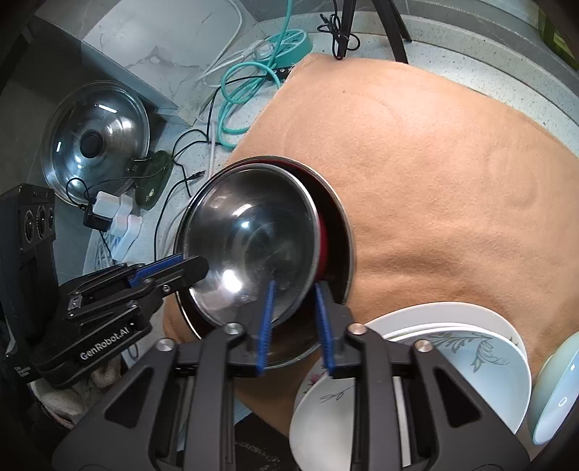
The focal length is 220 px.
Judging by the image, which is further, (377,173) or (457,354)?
(377,173)

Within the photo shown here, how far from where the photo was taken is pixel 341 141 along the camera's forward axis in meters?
0.203

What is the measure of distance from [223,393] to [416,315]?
127 mm

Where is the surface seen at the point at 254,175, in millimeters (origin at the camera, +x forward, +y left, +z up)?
(151, 25, 38)

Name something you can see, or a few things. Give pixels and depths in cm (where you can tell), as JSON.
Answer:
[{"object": "tan cloth", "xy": [434, 163], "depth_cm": 15.9}, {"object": "glass pot lid", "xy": [96, 140]}, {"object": "larger red-sided steel bowl", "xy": [335, 225], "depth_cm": 13.2}]

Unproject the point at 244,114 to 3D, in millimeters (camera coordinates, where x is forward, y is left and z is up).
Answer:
(330, 77, 191)

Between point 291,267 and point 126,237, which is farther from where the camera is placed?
point 126,237

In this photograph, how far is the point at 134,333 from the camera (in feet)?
0.283

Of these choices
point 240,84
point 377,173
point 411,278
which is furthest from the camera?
point 240,84

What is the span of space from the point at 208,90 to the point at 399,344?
504 mm

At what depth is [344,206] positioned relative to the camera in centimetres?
18.8

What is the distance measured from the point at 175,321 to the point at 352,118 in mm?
323

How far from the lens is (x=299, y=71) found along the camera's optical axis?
0.244 meters

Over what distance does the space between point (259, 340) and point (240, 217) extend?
108 mm

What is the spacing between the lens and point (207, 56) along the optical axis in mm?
339

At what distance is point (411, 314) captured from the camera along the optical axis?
12.5 centimetres

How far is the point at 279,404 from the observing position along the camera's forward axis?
171mm

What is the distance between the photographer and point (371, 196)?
0.589ft
